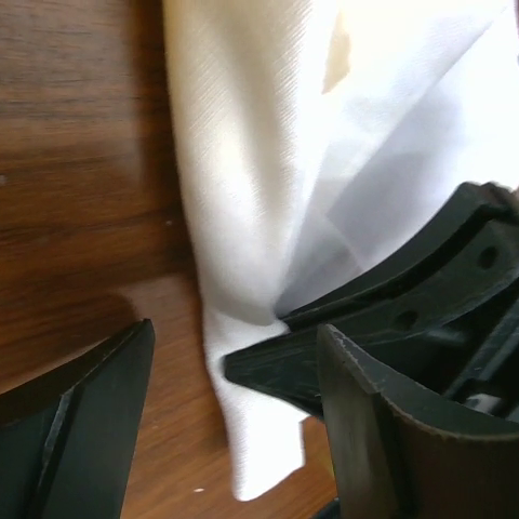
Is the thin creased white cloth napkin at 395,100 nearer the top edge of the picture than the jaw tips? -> yes
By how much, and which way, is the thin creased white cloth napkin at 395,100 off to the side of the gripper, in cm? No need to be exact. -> right: 7
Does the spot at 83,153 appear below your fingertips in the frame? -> no
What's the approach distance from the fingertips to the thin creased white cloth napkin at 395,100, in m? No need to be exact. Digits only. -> 0.09
